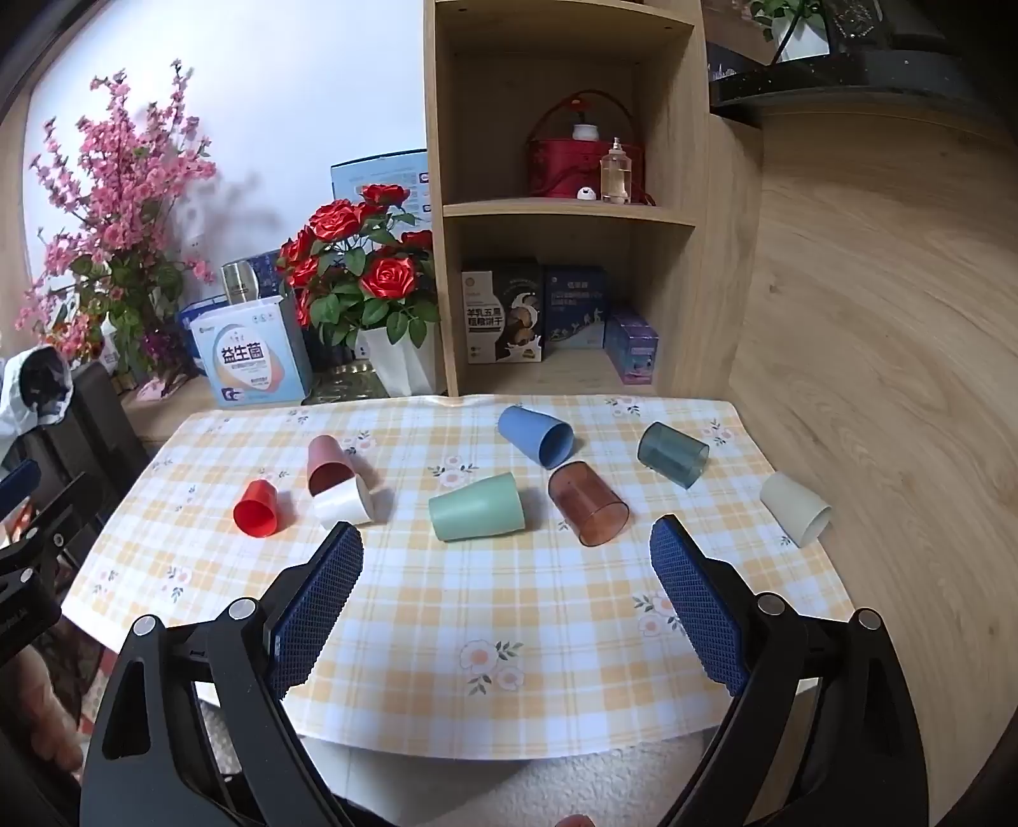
Is the green cup at (x=485, y=506) less wide than 10 cm?
1) Yes 2) No
1) Yes
If you use the blue cup at (x=528, y=437) as a reference, is the red cup at (x=256, y=515) on the left or the right in the photo?
1) left 2) right
1) left
Moving the green cup at (x=485, y=506) horizontally to reach the white cup at (x=800, y=512): right or left?
1) left 2) right
2) right
Can you tell me if the blue cup at (x=528, y=437) is narrow enough for a gripper that opens to 10 cm?
1) No 2) Yes
2) Yes
